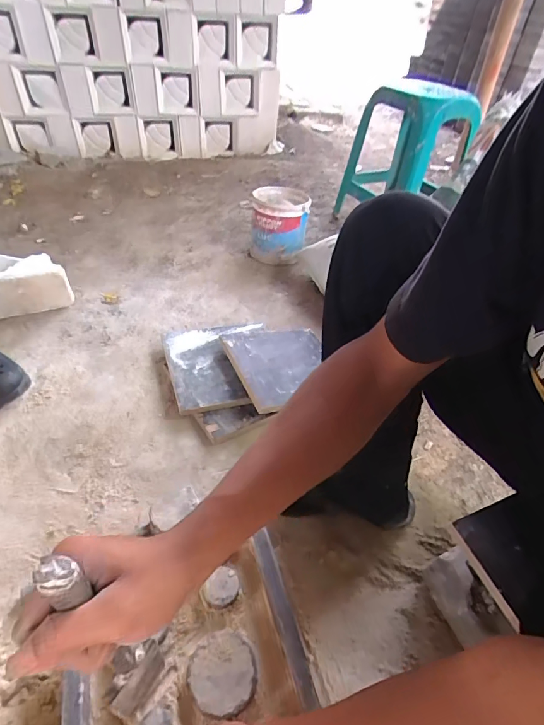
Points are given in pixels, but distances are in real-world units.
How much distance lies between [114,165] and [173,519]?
1.837 metres

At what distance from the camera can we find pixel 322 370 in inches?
15.03

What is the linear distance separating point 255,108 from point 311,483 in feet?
7.947

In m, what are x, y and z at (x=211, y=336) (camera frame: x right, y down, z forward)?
(-0.144, -0.062, 0.979)

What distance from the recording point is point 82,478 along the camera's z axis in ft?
2.312

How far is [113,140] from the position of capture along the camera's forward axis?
6.385 ft

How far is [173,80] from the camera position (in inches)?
78.35

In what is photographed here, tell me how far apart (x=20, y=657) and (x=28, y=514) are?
51.3cm

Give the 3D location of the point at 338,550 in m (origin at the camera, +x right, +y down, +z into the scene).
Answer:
(0.107, 0.301, 0.658)

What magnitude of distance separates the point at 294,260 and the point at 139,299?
499 mm

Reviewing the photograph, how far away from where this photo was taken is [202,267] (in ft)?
4.183

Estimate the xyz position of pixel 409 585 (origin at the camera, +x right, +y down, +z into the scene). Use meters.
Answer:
(0.208, 0.338, 0.621)

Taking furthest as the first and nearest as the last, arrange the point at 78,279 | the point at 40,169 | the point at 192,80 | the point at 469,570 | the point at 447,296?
the point at 192,80, the point at 40,169, the point at 78,279, the point at 469,570, the point at 447,296

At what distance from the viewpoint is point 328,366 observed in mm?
385

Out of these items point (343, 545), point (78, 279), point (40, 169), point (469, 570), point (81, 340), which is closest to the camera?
point (469, 570)

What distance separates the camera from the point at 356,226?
1.596 feet

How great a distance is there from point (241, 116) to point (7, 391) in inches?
81.46

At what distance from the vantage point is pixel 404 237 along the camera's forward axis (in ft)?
1.597

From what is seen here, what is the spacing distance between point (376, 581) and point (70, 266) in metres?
1.096

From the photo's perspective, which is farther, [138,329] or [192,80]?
[192,80]

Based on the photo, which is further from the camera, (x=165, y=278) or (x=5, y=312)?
(x=165, y=278)

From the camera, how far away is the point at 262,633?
1.566ft

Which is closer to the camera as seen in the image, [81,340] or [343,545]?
[343,545]
